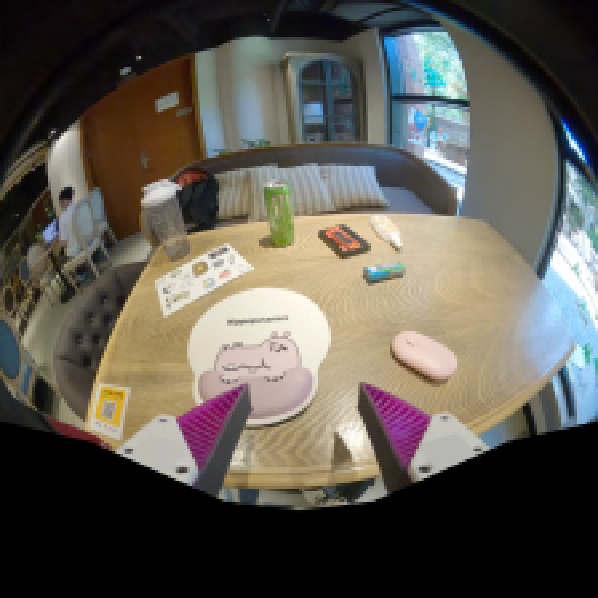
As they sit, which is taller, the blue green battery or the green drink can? green drink can
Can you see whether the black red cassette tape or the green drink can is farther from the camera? black red cassette tape
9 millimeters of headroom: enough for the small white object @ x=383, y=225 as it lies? No
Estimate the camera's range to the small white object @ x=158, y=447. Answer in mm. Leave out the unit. 69
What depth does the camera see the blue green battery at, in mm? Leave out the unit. 425
